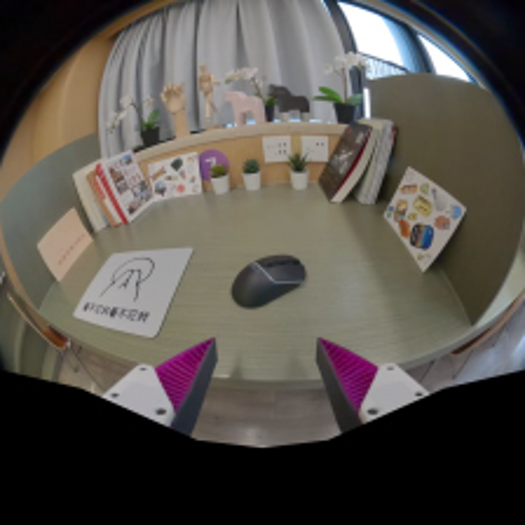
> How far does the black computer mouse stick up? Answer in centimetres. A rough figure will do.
3 cm
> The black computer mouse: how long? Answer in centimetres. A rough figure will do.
10 cm
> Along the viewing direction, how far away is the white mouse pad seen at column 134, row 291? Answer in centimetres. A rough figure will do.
28 cm
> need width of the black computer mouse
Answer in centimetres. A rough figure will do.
5 cm
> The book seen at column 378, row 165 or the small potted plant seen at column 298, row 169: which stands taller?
the book
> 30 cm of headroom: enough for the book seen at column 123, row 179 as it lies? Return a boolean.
true
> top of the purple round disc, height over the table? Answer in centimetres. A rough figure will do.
12 cm
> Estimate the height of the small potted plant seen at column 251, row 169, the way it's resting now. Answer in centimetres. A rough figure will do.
8 cm
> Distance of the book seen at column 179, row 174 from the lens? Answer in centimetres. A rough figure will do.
56 cm
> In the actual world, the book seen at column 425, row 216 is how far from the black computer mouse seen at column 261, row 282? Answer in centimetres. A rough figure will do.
30 cm
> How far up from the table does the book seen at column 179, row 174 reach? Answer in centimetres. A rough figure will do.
12 cm
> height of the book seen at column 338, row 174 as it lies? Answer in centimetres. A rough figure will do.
18 cm
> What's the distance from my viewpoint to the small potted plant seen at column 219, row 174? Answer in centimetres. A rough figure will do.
55 cm
